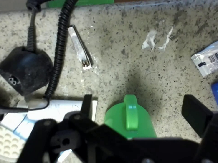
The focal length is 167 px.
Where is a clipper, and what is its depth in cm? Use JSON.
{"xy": [79, 48], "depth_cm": 21.2}
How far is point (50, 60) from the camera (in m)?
0.228
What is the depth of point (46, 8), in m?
0.206
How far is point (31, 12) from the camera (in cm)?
20.6
